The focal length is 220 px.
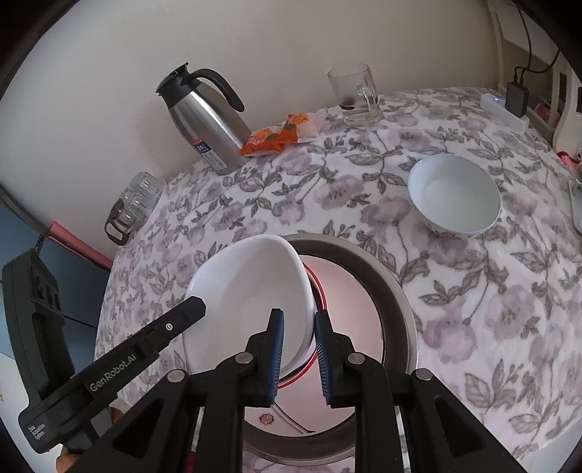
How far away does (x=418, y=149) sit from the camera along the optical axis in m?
0.290

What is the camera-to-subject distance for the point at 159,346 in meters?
0.111

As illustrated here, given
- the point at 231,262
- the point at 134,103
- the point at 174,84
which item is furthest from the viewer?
the point at 134,103

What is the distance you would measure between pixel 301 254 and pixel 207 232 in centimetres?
26.5

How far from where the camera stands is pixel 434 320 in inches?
7.72

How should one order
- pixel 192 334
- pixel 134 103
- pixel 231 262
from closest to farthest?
pixel 192 334
pixel 231 262
pixel 134 103

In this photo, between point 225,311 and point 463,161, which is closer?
point 225,311

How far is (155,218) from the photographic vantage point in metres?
0.573

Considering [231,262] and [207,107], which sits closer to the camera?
[231,262]

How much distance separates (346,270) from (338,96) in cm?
34.5

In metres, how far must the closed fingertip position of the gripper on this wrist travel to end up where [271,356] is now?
0.048

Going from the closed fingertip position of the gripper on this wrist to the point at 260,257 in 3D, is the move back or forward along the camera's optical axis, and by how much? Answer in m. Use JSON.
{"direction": "forward", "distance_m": 0.042}

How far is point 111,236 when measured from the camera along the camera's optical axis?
0.548m

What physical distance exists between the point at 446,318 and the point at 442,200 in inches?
5.50

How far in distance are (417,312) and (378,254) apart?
85mm

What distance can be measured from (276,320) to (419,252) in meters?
0.203

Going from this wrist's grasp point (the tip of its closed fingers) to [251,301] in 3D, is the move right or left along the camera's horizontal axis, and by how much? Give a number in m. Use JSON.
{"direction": "left", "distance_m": 0.035}

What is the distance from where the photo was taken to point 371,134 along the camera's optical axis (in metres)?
0.340

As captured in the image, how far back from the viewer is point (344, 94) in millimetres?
320

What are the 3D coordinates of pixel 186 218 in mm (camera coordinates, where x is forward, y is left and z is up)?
(470, 250, 88)

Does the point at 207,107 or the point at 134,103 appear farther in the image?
the point at 134,103

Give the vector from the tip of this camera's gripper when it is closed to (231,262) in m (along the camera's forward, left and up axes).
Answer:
(0.049, 0.053, 0.032)

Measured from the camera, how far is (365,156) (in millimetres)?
320

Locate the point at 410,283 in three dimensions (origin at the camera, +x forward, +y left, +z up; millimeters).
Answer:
(225, -128, -30)

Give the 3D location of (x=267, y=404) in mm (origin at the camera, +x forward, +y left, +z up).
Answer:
(64, 10, -50)

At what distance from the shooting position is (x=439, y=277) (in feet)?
0.693

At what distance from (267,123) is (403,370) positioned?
60.8 cm
